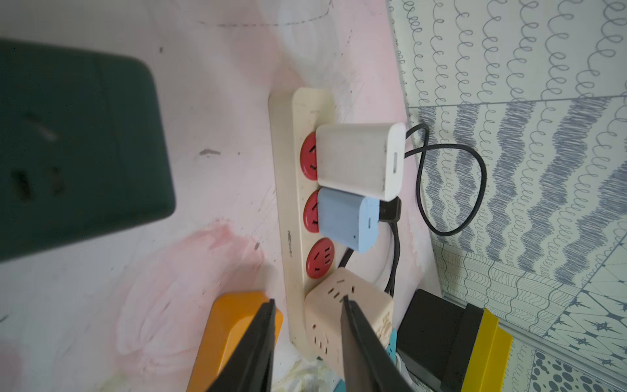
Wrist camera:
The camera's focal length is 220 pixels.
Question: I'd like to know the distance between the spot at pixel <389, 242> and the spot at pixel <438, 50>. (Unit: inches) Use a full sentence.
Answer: The vector from the spot at pixel <389, 242> to the spot at pixel <438, 50> has a length of 10.6in.

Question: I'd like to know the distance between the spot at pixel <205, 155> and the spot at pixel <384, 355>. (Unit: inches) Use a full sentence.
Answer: The vector from the spot at pixel <205, 155> to the spot at pixel <384, 355> has a length of 5.4in.

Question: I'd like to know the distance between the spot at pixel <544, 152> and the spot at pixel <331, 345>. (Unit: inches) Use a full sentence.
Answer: The vector from the spot at pixel <544, 152> to the spot at pixel <331, 345> has a length of 14.2in.

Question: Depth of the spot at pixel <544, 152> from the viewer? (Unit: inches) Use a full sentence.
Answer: The camera is separated from the spot at pixel <544, 152> by 11.6in.

